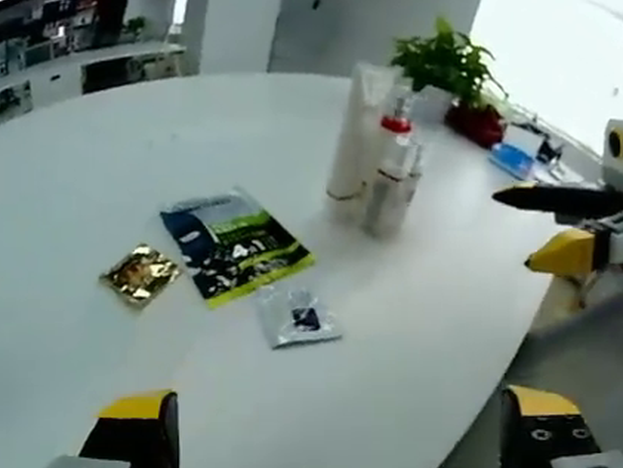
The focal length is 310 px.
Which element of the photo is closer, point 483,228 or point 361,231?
point 361,231

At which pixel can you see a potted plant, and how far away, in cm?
(455, 73), 79.8 cm

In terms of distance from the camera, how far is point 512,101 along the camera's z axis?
178.8 cm

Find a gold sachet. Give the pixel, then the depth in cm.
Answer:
[139,273], 26.0 cm

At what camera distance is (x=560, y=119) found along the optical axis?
5.122 feet

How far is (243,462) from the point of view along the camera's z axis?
155 millimetres

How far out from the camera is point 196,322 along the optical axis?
9.24 inches

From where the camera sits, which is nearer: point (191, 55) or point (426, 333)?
point (426, 333)

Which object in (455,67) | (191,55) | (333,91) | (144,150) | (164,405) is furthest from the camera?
(191,55)

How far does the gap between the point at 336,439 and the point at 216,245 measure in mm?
211

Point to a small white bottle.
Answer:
(384, 205)

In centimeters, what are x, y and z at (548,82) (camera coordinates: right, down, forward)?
(160.5, -111.5, 152.4)

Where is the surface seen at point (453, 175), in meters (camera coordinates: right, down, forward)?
(0.296, -0.128, 0.605)

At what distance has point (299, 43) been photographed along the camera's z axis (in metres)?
2.935

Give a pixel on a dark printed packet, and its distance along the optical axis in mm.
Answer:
(234, 243), 311 mm

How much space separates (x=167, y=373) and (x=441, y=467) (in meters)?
0.212

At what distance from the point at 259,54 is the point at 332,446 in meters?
3.132

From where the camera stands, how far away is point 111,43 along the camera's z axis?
2432 millimetres

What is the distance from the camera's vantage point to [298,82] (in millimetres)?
1076

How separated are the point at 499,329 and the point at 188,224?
35.3cm

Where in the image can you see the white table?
[49,209]

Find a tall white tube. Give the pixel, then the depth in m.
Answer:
[351, 151], 0.324 m

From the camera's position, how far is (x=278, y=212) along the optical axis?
1.223 ft
